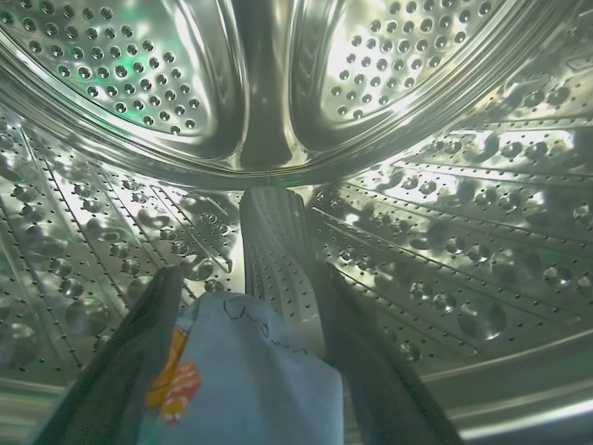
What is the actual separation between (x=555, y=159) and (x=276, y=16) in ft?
0.731

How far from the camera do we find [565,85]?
25.5 cm

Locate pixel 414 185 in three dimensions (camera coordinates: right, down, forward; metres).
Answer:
(0.102, -0.034, 0.313)

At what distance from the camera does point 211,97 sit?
0.310m

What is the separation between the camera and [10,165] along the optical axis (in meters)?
0.225

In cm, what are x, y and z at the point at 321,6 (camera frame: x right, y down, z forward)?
(1.9, -16.4, 25.4)

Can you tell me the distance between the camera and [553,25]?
26.6 cm

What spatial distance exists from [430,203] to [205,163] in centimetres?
21.3

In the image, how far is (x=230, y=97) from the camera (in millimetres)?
309

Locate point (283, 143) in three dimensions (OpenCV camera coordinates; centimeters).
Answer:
(-1.5, -8.2, 34.9)

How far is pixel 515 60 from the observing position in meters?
0.289

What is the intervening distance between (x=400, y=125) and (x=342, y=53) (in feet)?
0.303

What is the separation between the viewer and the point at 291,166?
36.7cm

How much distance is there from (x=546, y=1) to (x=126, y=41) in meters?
0.337

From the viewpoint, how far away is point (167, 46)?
275 mm

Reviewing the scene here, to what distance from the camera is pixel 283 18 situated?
253mm

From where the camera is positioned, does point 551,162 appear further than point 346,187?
No

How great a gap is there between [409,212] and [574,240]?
111 mm
